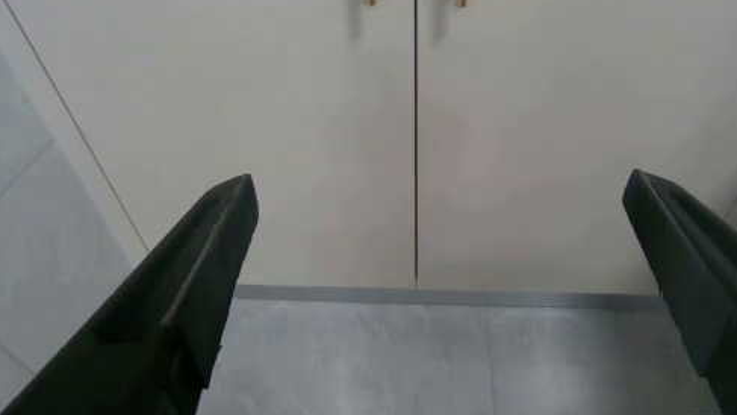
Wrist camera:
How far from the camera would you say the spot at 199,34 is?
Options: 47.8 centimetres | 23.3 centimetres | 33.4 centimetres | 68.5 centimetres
47.8 centimetres
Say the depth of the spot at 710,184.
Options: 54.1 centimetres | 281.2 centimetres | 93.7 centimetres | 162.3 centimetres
54.1 centimetres
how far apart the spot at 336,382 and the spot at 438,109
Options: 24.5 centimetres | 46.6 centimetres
46.6 centimetres
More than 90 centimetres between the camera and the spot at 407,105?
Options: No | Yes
No
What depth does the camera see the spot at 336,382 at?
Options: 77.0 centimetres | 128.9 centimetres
77.0 centimetres
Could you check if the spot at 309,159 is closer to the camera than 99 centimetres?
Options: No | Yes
Yes
